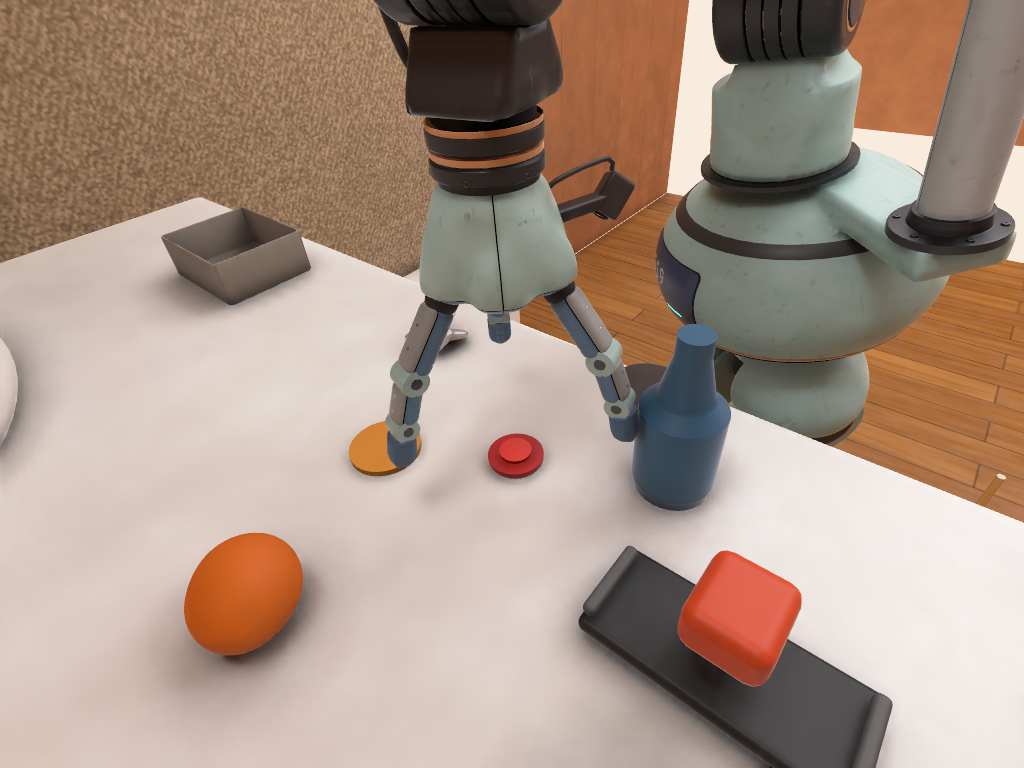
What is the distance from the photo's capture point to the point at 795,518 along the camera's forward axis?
357 mm

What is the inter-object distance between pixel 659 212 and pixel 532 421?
2688 mm

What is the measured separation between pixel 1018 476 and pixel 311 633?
1.794 metres

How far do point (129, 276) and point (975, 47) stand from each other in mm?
880

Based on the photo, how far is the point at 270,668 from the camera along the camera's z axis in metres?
0.303

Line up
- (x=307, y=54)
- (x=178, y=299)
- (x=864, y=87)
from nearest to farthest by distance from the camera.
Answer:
(x=178, y=299), (x=307, y=54), (x=864, y=87)

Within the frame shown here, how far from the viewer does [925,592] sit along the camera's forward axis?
313 millimetres

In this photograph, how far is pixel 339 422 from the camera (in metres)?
0.459

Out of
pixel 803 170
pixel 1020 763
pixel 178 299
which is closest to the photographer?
pixel 1020 763

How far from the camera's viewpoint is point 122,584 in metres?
0.351

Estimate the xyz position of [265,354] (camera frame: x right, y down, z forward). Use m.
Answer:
(-0.245, -0.029, 0.544)

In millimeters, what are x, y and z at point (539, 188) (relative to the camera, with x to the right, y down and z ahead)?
(14, -99, 276)

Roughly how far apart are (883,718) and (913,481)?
189 mm

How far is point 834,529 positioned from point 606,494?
0.144 meters

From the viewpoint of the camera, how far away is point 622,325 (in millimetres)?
2062

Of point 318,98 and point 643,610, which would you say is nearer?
point 643,610

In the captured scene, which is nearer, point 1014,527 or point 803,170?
point 1014,527

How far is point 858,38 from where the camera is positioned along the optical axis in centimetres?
349.3

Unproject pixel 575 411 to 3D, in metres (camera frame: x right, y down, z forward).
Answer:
(0.052, 0.023, 0.451)

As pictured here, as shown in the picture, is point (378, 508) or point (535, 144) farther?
point (378, 508)

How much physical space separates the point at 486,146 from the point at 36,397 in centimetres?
52.3

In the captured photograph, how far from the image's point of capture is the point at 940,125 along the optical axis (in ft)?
1.397

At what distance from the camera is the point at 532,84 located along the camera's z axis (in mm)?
243
